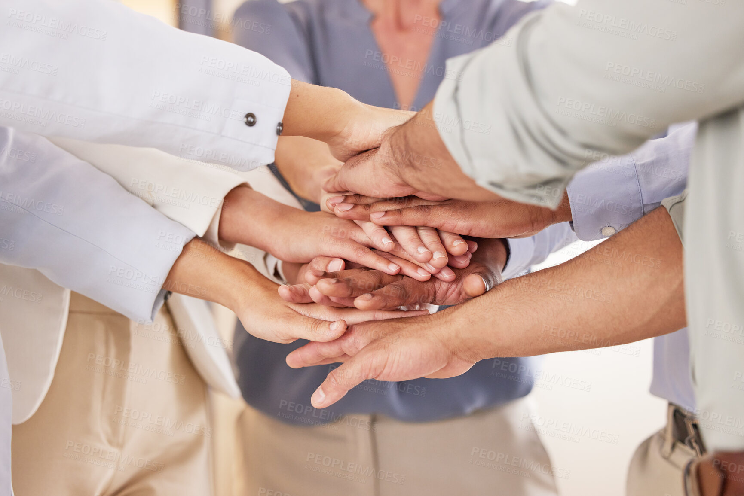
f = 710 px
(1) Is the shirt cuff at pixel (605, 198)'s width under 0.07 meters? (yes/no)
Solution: No.
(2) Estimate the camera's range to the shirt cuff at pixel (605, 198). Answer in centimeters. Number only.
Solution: 72.8
